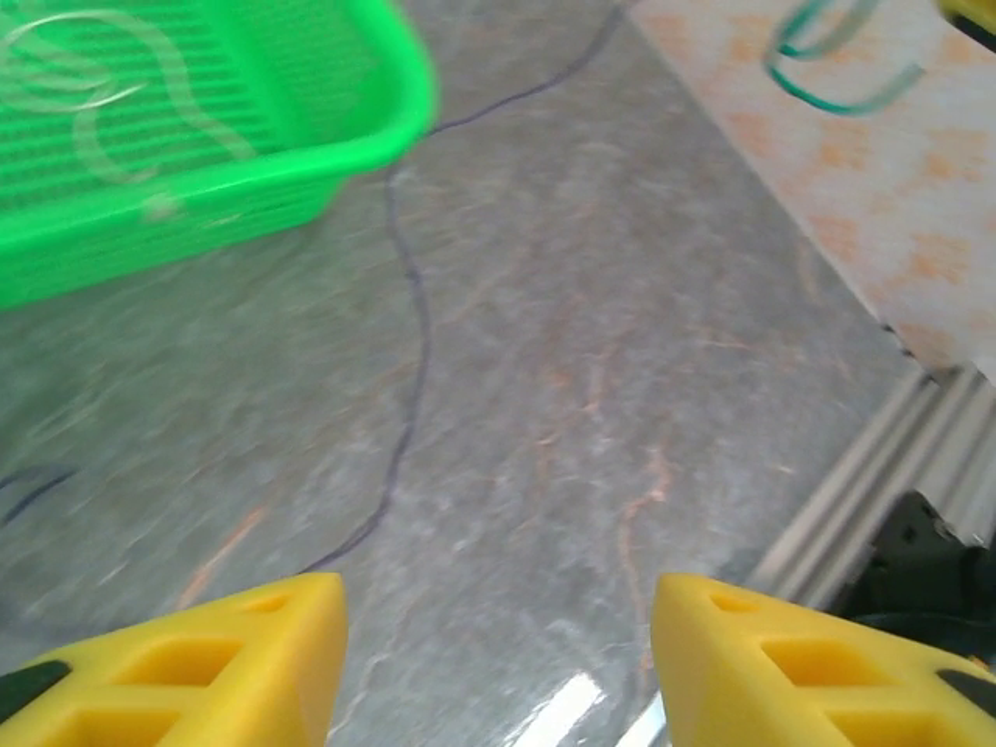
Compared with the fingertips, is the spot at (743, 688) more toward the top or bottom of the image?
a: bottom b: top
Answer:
a
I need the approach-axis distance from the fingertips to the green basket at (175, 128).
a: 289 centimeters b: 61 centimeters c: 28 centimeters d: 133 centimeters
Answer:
c
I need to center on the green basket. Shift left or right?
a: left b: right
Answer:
a
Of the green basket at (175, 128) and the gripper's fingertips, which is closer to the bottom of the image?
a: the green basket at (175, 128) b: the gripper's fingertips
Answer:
b
